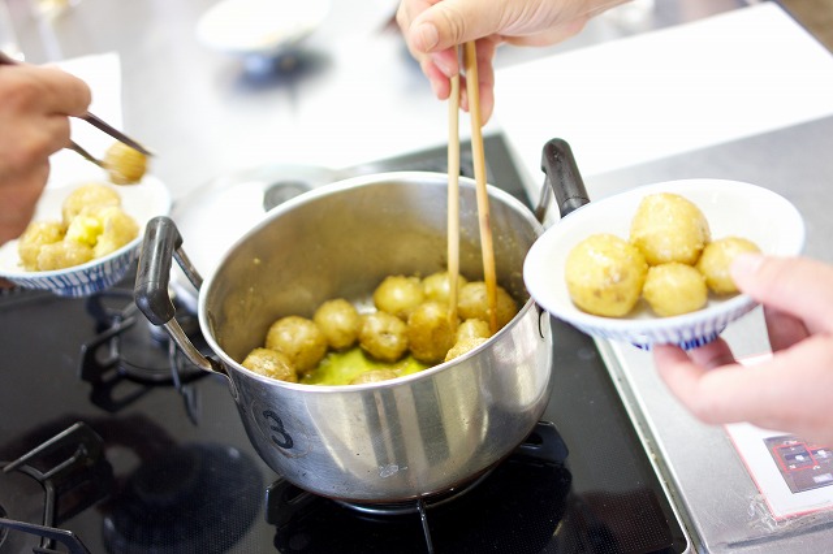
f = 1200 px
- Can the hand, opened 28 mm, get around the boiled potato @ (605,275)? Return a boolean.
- false
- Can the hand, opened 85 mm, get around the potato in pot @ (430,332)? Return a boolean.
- true
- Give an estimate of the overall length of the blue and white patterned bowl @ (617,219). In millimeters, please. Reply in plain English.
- I'd say 150 mm.
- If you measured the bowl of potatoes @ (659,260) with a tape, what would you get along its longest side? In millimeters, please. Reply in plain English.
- Maybe 148 mm.
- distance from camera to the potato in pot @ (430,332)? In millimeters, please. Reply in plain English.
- That's 790 mm.
